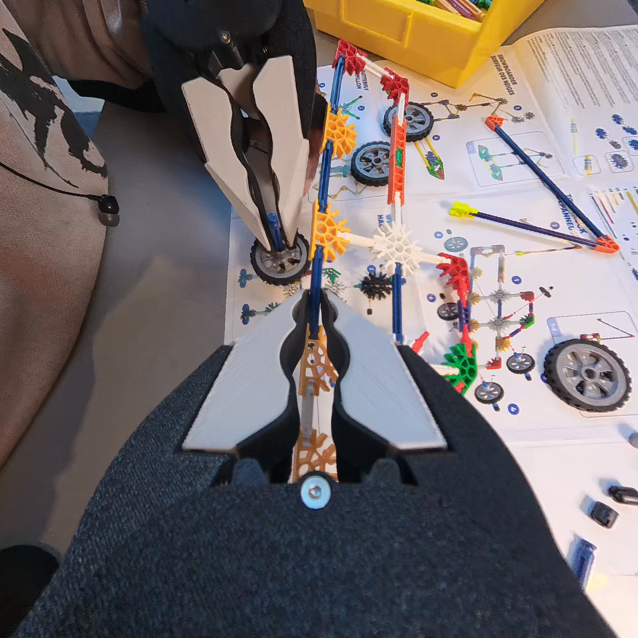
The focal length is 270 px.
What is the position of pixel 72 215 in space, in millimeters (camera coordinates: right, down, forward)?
(-195, -82, 212)

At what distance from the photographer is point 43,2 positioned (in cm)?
22.7

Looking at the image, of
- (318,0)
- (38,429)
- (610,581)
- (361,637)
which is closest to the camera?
(361,637)

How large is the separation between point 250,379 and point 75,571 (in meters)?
0.05

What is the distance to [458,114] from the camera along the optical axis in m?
0.25

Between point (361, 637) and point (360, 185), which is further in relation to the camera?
point (360, 185)

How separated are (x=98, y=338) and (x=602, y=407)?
342 millimetres

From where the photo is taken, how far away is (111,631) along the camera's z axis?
1.45 inches

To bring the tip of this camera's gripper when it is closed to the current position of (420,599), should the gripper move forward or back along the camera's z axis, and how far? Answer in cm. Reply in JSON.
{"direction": "back", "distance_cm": 11.3}

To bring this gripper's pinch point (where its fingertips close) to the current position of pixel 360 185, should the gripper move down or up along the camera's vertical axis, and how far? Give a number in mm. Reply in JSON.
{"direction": "up", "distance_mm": 103}

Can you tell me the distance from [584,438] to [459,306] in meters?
0.10

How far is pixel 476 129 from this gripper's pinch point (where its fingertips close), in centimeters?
23.4

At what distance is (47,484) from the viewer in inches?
6.78

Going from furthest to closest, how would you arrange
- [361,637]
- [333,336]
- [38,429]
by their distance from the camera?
[38,429], [333,336], [361,637]

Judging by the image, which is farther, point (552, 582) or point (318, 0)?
point (318, 0)

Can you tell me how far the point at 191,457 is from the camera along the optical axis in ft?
0.20

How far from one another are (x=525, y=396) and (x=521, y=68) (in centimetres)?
32.0

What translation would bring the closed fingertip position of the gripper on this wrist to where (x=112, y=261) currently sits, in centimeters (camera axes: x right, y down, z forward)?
(-17.5, -3.4, 7.4)

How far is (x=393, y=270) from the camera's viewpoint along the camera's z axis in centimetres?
16.7

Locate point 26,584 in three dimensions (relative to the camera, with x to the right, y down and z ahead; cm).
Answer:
(-15.7, 14.2, 14.3)

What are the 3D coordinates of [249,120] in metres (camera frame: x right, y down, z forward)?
(-0.050, -0.145, 0.195)

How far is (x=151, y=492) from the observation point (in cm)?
5.5

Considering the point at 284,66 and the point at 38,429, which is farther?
the point at 38,429

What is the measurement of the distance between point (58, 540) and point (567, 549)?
291mm

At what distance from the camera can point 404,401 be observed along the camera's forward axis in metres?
0.07

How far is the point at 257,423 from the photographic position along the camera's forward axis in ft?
0.23
